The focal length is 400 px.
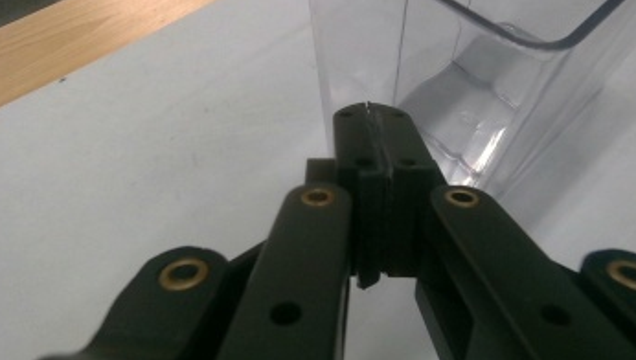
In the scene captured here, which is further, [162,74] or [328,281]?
[162,74]

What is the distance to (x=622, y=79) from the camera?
0.577 feet

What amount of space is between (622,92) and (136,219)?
0.218 metres

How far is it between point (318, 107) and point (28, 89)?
17.5 centimetres

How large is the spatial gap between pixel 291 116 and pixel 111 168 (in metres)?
0.081

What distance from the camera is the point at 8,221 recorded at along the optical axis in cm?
16.8

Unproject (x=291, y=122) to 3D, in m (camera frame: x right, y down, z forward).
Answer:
(-0.012, -0.026, 0.181)

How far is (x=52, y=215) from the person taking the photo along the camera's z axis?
167 mm

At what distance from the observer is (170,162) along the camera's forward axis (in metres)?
0.176

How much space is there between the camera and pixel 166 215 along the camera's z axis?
163 millimetres

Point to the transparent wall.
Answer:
(504, 76)

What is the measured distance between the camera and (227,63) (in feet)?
0.667

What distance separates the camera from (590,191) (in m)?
0.150

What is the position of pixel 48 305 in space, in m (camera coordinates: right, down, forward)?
(-0.097, 0.045, 0.149)

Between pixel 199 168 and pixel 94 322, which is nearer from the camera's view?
pixel 94 322

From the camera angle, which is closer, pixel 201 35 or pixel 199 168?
pixel 199 168

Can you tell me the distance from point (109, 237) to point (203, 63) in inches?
3.79

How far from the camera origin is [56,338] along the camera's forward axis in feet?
0.468
